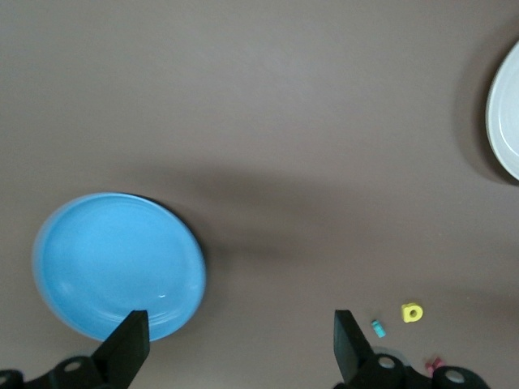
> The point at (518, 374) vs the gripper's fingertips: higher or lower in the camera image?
Lower
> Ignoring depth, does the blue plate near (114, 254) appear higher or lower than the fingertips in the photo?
Higher
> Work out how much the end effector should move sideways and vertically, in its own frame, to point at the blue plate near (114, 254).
Left: 17.5 cm, down: 2.9 cm
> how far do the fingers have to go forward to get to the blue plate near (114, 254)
22.6 cm
